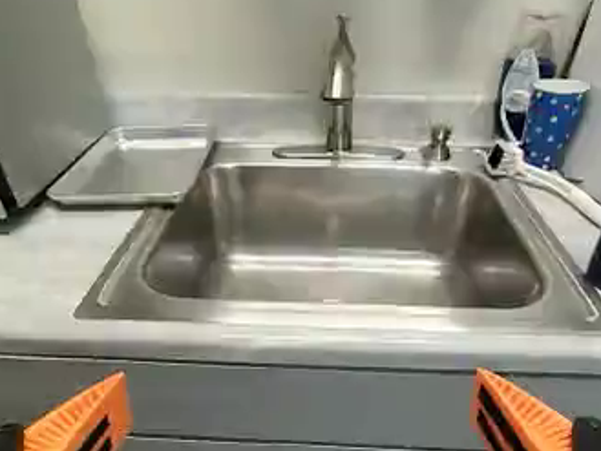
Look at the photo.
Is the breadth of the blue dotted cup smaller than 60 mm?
no
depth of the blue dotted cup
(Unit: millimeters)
~713 mm
